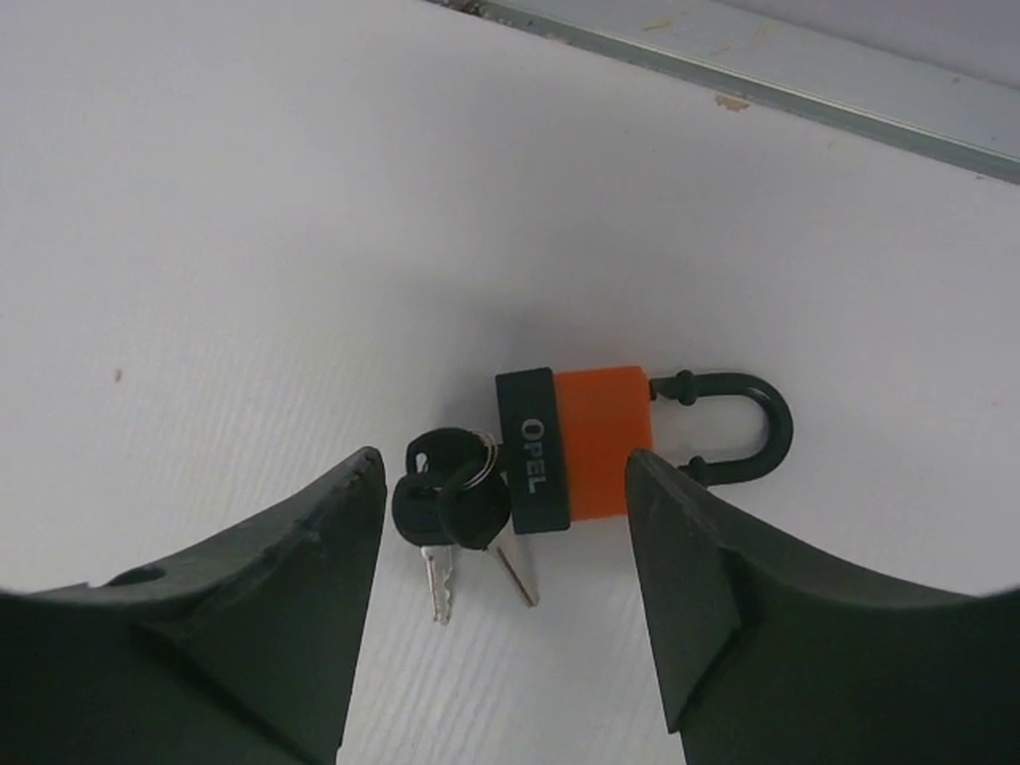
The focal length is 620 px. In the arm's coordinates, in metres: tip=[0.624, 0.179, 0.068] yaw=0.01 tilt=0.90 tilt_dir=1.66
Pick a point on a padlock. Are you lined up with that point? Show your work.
Padlock: at (571, 426)
Going straight down, the gripper lands at: (514, 453)
Gap right in the image ≈ 0.015 m
Gap up in the image ≈ 0.007 m
Image right, in the arm's axes = (cos(yaw), sin(yaw)) = (cos(0.01), sin(0.01)) = (1.000, 0.010)
Image up, in the arm's axes = (-sin(yaw), cos(yaw)) = (-0.010, 1.000)
Move = gap right × image right + gap up × image up = 0.015 × (1.000, 0.010) + 0.007 × (-0.010, 1.000) = (0.015, 0.007) m
New position = tip + move = (0.624, 0.179) + (0.015, 0.007) = (0.639, 0.186) m
Length of the move = √(0.015² + 0.007²) = 0.017 m
Lined up (within 0.02 m)? 0.017 < 0.02, so yes
